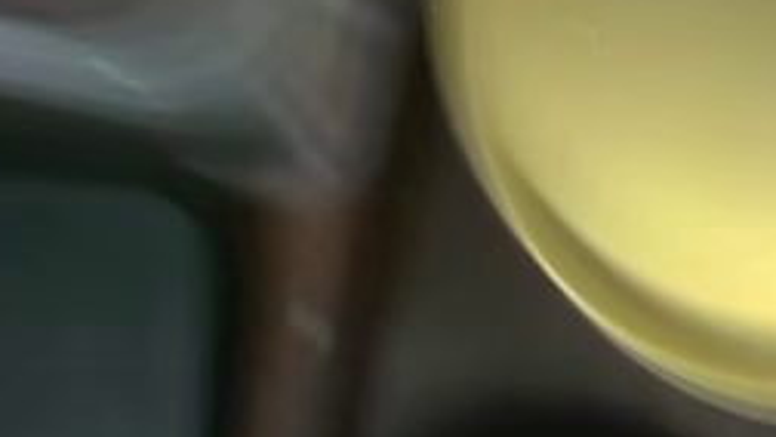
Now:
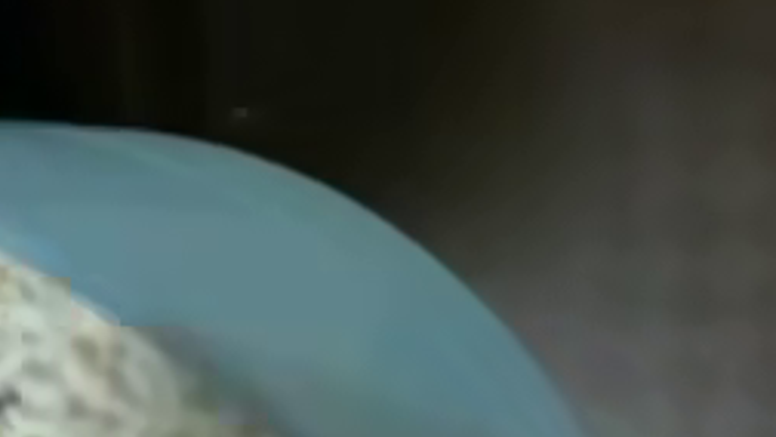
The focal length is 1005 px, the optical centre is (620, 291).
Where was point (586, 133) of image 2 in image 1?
out of view
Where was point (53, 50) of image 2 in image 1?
[251, 379]
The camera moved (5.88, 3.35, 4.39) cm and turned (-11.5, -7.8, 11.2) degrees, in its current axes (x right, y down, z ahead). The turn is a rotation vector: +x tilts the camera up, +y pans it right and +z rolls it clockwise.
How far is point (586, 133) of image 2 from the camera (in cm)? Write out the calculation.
Match in image 1: out of view, so can't triangulate
Estimated depth ≈ 21.0 cm
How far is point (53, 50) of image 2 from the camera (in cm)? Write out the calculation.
Match in image 1: (251, 379)
Lens distortion: small
Without the rotation = (251, 379) rotated by (11.5, 7.8, -11.2) degrees = (404, 232)
Parallax in x = 404 − 53 = 351 px
Pixels from centre = 404 − 620 = -216 px
Depth = (focal length × move right − pixels from centre × move ahead) / parallax = (1005 × 5.88 − (-216) × 4.39) / 351 = (5909.4 − (-948.24)) / 351 = 6857.64 / 351 = 19.5 cm
